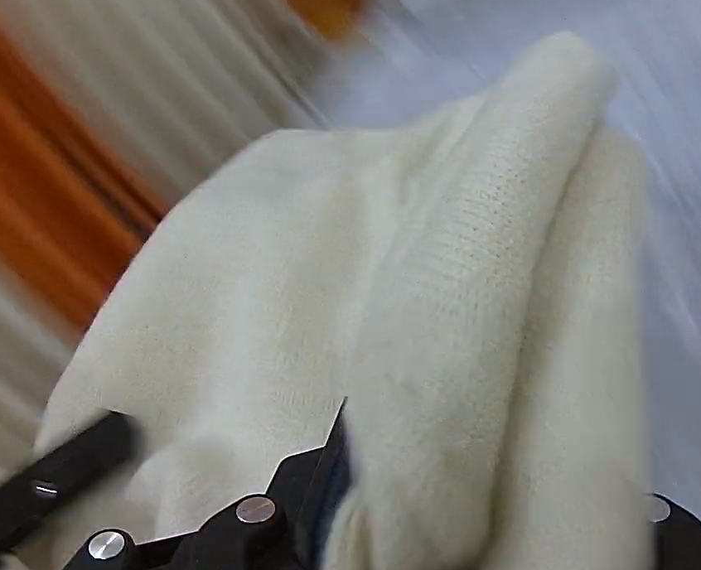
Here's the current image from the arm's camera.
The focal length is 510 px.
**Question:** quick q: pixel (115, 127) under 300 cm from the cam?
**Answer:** yes

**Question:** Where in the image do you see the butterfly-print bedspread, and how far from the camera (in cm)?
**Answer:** no butterfly-print bedspread in this image

